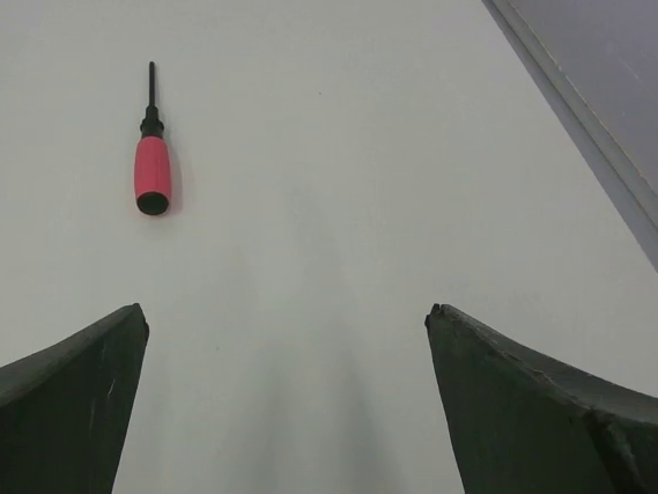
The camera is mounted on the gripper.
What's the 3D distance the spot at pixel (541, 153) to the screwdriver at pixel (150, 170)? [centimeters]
26 cm
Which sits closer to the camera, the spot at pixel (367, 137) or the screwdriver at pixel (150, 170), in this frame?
the screwdriver at pixel (150, 170)
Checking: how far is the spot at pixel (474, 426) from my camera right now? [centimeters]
11 cm
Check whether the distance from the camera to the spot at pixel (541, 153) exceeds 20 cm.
yes
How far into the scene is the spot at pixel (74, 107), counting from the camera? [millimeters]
353 mm
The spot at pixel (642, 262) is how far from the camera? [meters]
0.31 m
